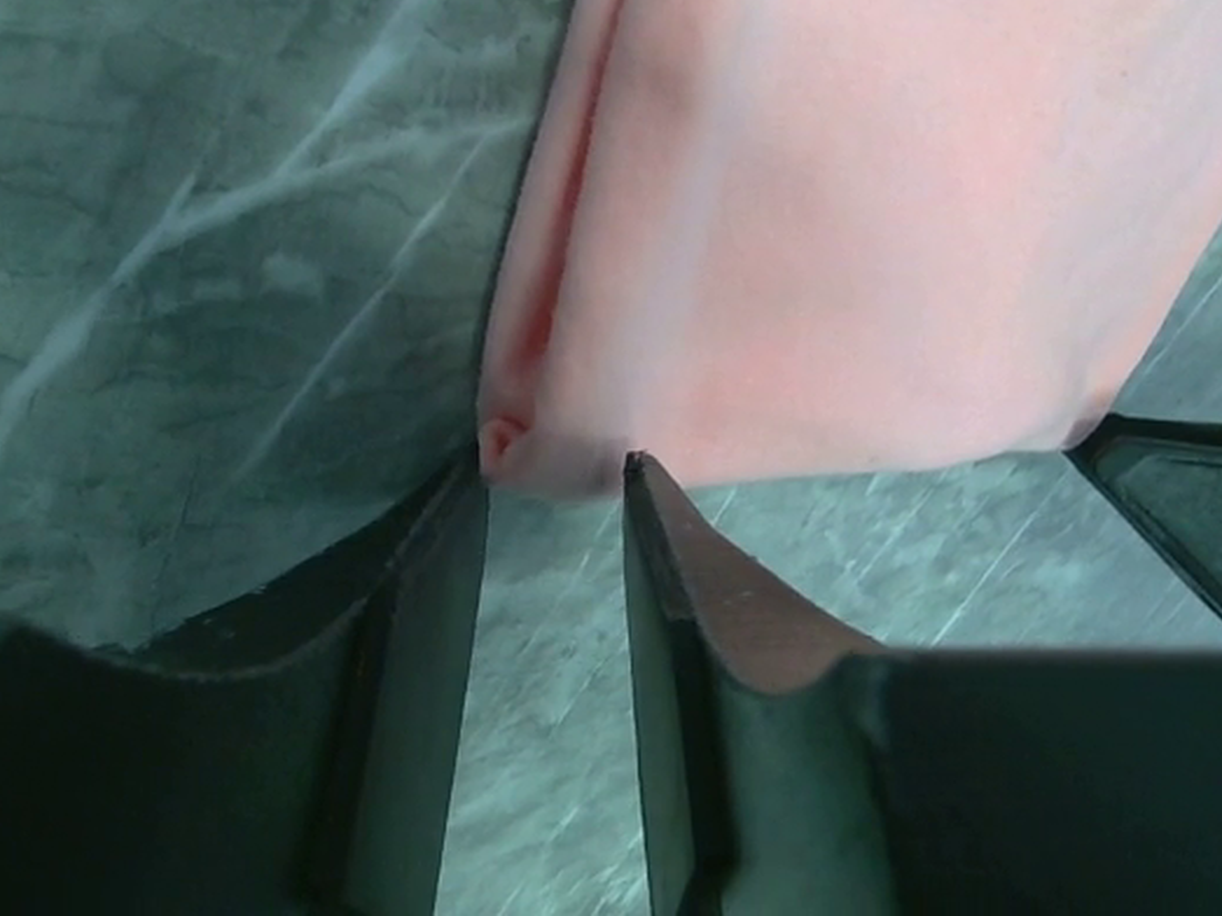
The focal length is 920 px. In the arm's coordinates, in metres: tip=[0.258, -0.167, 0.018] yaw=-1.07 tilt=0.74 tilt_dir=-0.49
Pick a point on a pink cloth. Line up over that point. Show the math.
Pink cloth: pixel (926, 80)
Spot straight below the gripper: (551, 469)
Gap right in the image ≈ 0.074 m
Gap up in the image ≈ 0.054 m
Image right, in the arm's axes = (cos(yaw), sin(yaw)) = (cos(-1.07), sin(-1.07)) = (0.480, -0.877)
Image up, in the arm's axes = (-sin(yaw), cos(yaw)) = (0.877, 0.480)
Move = gap right * image right + gap up * image up = 0.074 * (0.480, -0.877) + 0.054 * (0.877, 0.480) = (0.083, -0.039) m
Goal = tip + move = (0.258, -0.167) + (0.083, -0.039) = (0.341, -0.206) m
Distance to move = sqrt(0.083^2 + (-0.039)^2) = 0.092 m
Lined up to begin with (within 0.02 m)? 0.092 >= 0.02, so no
